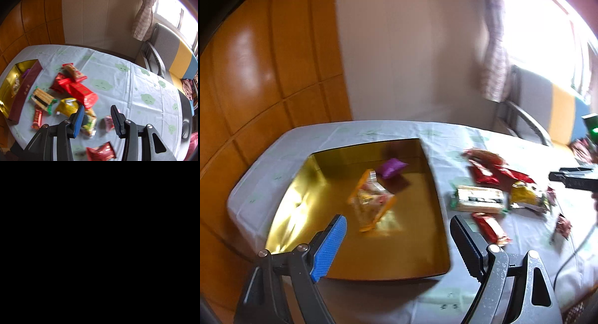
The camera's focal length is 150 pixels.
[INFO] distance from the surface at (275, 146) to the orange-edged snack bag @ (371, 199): 24.7 inches.
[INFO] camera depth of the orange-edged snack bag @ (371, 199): 9.2 inches.
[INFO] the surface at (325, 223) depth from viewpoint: 9.7 inches.
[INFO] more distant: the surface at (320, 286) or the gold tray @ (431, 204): The gold tray @ (431, 204).
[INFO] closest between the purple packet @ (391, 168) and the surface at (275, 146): The purple packet @ (391, 168).
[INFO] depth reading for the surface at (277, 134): 25.2 inches.
